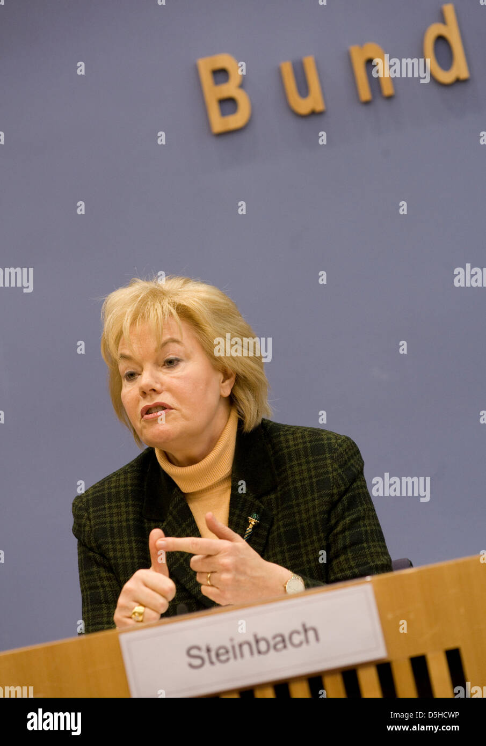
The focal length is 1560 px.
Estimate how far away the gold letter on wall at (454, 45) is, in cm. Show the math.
Opposite edges: (444, 4), (462, 81)
Physical size ~ 25.8 cm
Apparent size = sqrt((462 - 444)**2 + (81 - 4)**2) = 79 px
Distance = focal length * physical size / apparent size = 1560 * 25.8 / 79 = 509.5 cm
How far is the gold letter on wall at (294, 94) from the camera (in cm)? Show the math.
Opposite edges: (304, 57), (317, 114)
Physical size ~ 19.0 cm
Apparent size = sqrt((317 - 304)**2 + (114 - 57)**2) = 58 px
Distance = focal length * physical size / apparent size = 1560 * 19.0 / 58 = 511.0 cm
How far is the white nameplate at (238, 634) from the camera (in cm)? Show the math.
Opposite edges: (125, 671), (379, 618)
Physical size ~ 25.8 cm
Apparent size = sqrt((379 - 125)**2 + (671 - 618)**2) = 259 px
Distance = focal length * physical size / apparent size = 1560 * 25.8 / 259 = 155.4 cm
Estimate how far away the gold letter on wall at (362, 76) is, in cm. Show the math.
Opposite edges: (356, 45), (369, 102)
Physical size ~ 19.0 cm
Apparent size = sqrt((369 - 356)**2 + (102 - 45)**2) = 58 px
Distance = focal length * physical size / apparent size = 1560 * 19.0 / 58 = 511.0 cm
